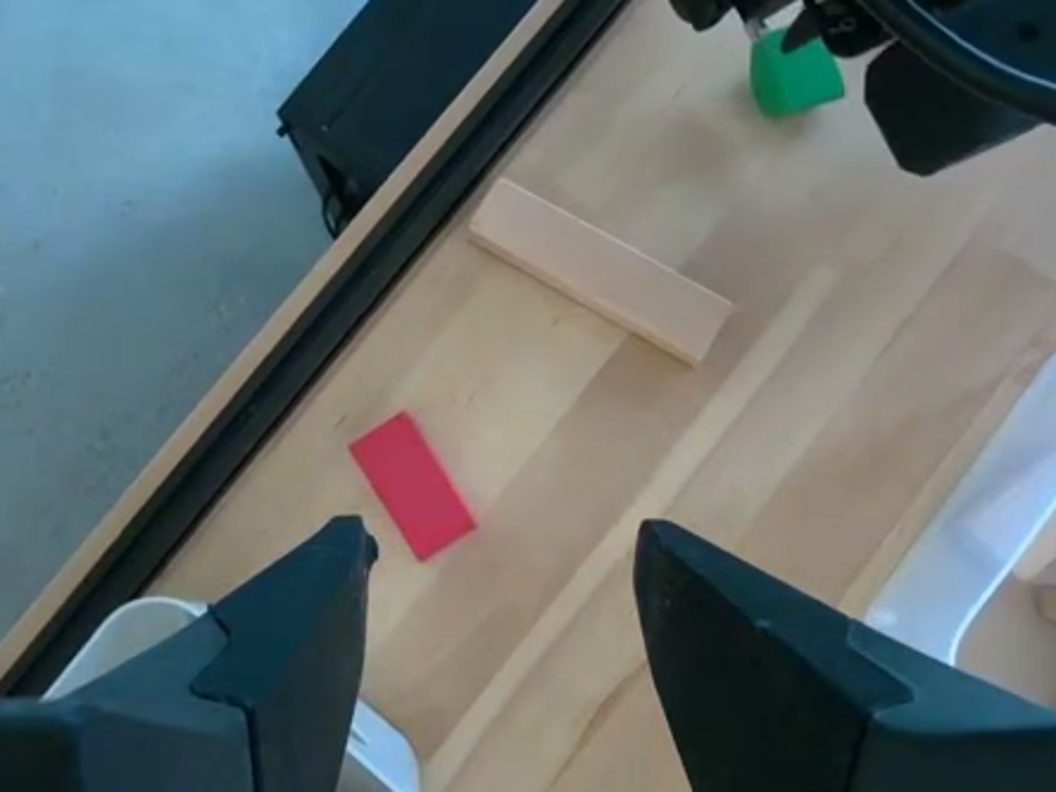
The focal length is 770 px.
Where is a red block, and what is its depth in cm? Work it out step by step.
Position in the image: (391, 453)
Endpoints: (377, 429), (447, 542)
Apparent size = sqrt((447 - 377)^2 + (542 - 429)^2) = 133 px
True size ≈ 5.8 cm
Distance from the camera = focal length * true size / apparent size = 770 * 5.8 / 133 = 33.6 cm
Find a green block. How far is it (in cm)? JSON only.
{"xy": [793, 77], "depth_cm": 34.7}
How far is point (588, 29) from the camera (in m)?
0.366
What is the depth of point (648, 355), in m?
0.351
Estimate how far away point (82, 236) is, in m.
1.256
